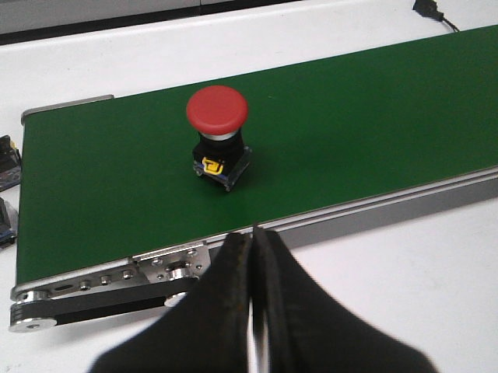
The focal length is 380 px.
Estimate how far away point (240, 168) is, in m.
0.284
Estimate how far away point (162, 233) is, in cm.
27.3
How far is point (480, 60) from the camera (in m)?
0.359
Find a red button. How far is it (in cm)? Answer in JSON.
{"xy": [216, 108], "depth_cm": 22.6}
